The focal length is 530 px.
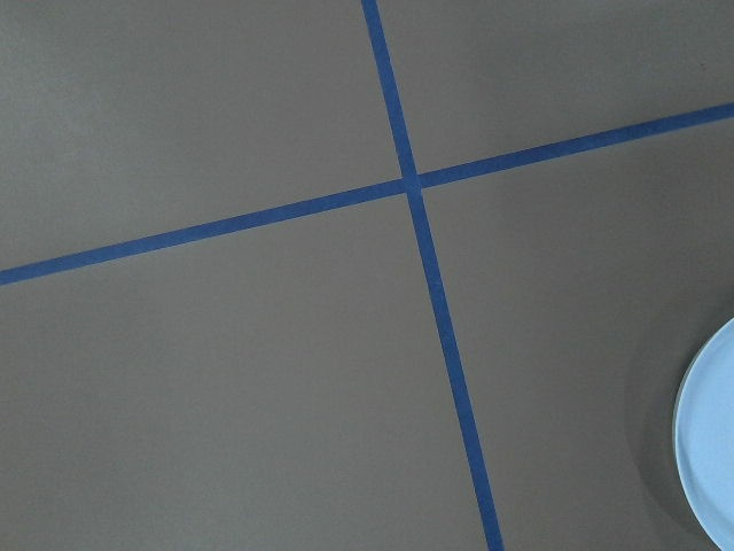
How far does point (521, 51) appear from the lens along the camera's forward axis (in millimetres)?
360

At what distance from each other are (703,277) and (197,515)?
14.80 inches

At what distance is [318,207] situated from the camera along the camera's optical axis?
1.205ft

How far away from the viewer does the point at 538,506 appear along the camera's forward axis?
35.5 cm

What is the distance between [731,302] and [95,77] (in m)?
0.459

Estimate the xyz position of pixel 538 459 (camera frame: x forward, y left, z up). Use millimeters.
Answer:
(355, -114, -121)

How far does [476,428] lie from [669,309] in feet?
0.491

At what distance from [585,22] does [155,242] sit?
330 mm

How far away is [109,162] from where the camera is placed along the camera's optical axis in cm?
37.2

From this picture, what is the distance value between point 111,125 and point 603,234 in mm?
346

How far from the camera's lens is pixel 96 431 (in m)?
0.369

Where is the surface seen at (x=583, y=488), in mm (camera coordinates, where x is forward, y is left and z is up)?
(354, -144, -140)

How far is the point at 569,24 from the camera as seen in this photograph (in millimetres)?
359

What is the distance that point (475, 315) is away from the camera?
0.359 metres

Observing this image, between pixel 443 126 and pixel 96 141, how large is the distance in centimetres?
24.1

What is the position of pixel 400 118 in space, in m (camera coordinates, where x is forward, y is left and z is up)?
(0.367, -0.023, 0.110)

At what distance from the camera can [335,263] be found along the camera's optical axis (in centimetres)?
36.4

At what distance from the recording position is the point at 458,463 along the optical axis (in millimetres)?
358
